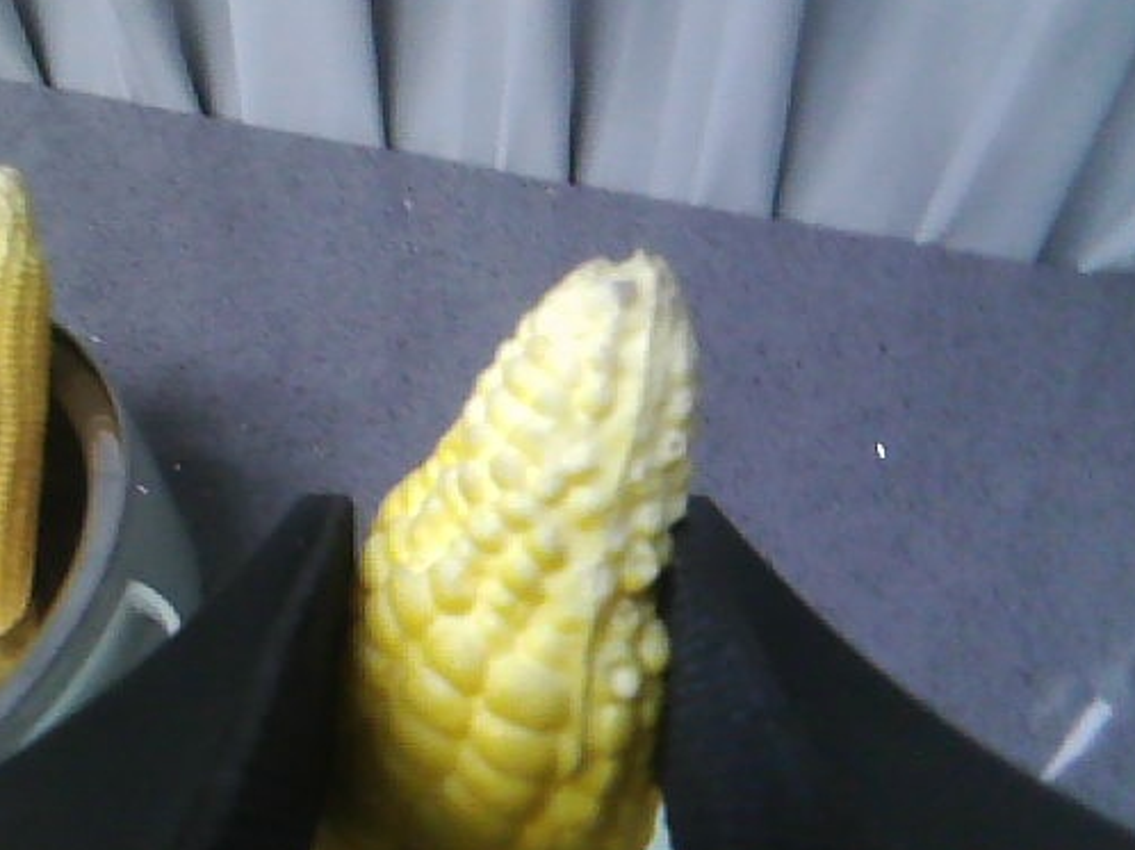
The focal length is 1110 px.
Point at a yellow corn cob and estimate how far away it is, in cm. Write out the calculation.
Location: (511, 650)
Opposite edges: (364, 555), (653, 583)
Size in pixels = sqrt((653 - 364)**2 + (583 - 555)**2) = 290 px
Real size ~ 2.9 cm
Distance from the camera = focal length * real size / size in pixels = 1110 * 2.9 / 290 = 11.1 cm
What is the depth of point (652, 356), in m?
0.108
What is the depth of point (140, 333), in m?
0.621
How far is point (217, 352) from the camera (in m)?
0.612
